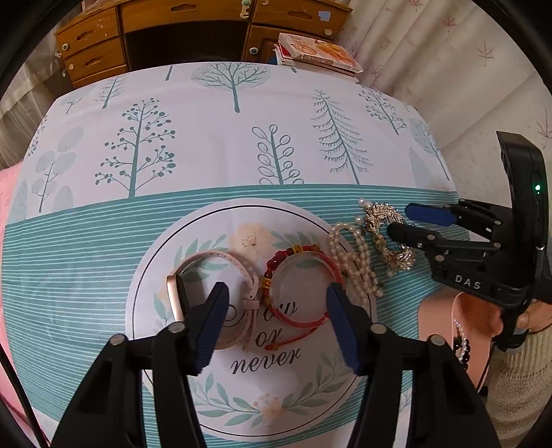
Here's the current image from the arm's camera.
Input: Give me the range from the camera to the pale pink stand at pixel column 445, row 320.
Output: That's 137 mm.
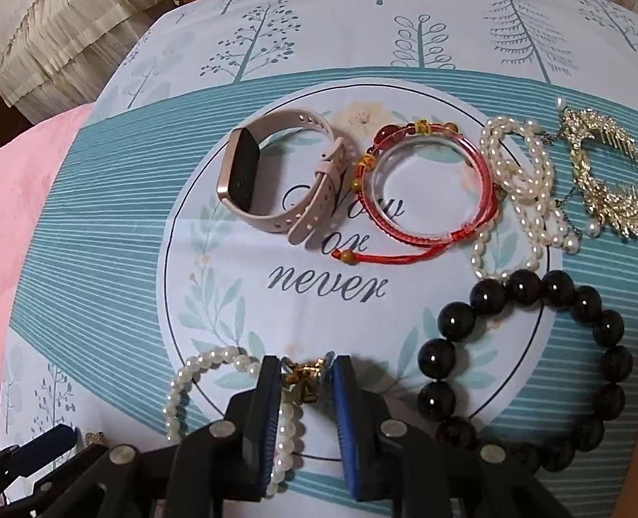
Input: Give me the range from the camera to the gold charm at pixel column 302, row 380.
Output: That's 125 mm.
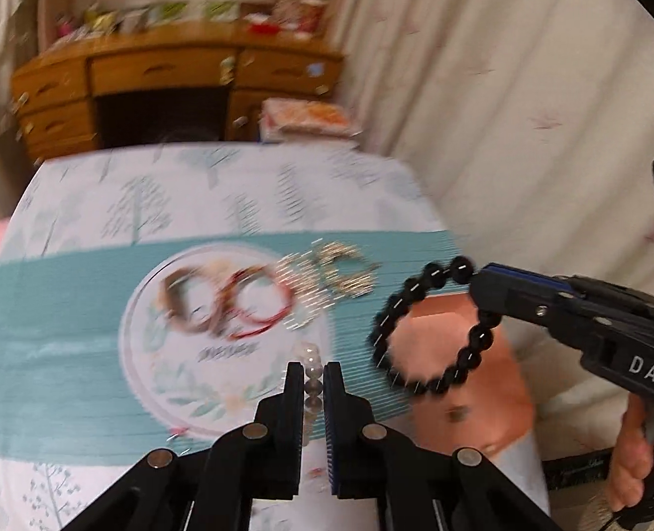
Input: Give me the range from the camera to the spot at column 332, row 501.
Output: That's 201 mm.
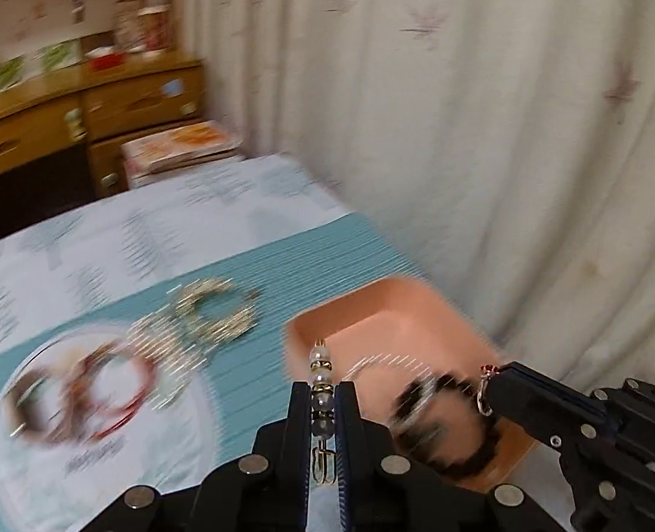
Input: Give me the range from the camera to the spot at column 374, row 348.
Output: That's 295 mm.
